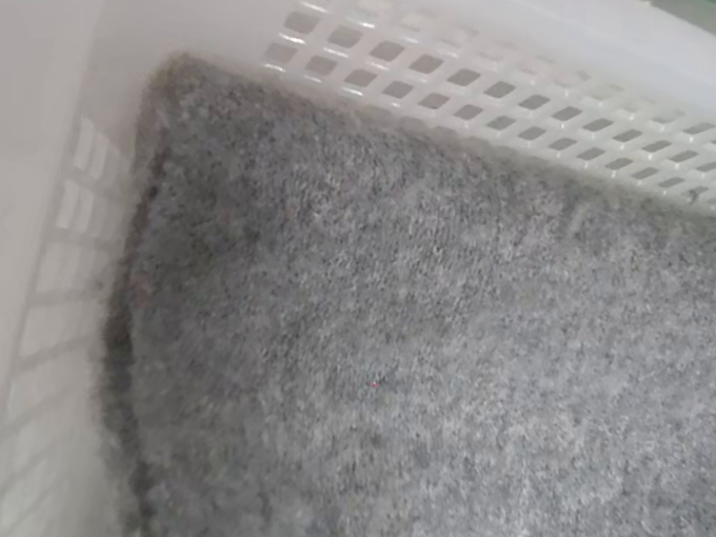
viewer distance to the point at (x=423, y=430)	17.0 centimetres
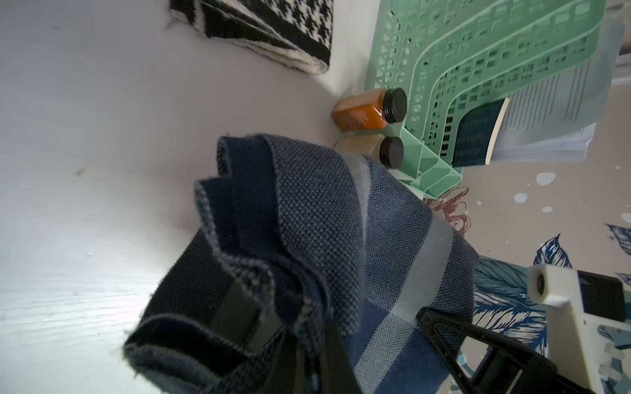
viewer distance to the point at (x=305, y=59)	28.2 centimetres
